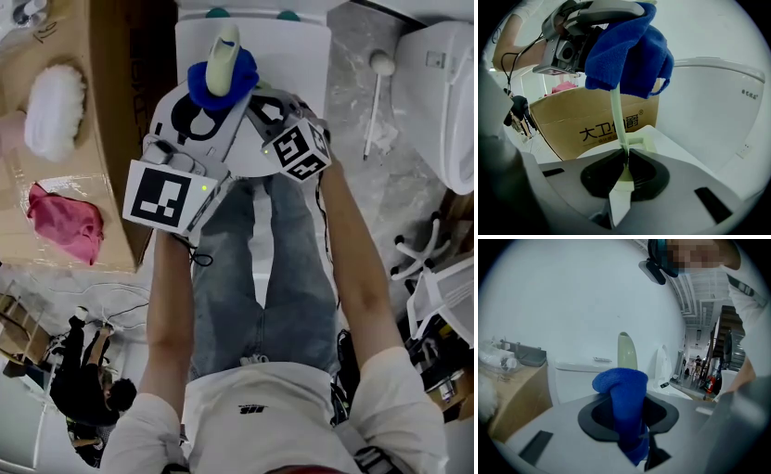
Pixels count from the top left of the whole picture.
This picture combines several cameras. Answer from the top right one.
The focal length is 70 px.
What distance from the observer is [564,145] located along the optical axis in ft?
0.967

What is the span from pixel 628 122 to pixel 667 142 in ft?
0.786

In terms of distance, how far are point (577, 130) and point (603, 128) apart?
13.3cm

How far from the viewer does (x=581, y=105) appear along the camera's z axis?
0.276 m

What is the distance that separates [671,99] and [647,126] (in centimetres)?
16.1

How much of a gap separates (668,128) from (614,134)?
0.980 feet

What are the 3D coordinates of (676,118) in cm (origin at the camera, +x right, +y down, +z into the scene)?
(19.4, 1.1, 22.5)

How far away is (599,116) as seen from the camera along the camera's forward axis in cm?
33.2

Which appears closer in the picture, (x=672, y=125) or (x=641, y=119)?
(x=672, y=125)

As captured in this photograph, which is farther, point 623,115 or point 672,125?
point 623,115

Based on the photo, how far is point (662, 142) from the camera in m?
0.231

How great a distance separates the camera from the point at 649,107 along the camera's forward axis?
0.431m

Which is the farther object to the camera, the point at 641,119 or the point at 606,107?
the point at 641,119

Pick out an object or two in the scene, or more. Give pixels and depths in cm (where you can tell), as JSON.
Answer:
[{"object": "cardboard box", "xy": [570, 121], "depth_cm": 27.6}, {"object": "pale-green toilet brush", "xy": [616, 109]}]

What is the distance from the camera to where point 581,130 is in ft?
1.048

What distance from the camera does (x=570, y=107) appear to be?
0.253 meters

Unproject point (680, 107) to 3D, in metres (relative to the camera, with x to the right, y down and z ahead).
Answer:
(0.192, -0.029, 0.202)

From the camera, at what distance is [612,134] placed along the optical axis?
0.407 metres
